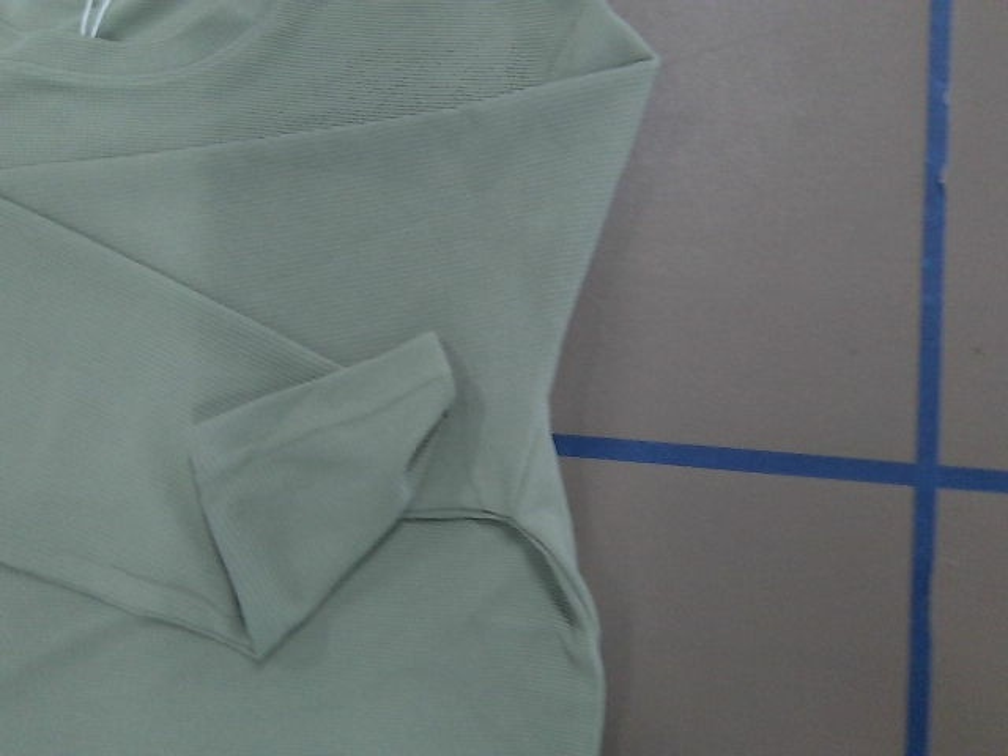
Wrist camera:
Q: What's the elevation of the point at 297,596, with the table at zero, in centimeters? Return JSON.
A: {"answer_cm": 0.0}
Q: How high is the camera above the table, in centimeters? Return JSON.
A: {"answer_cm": 32.8}
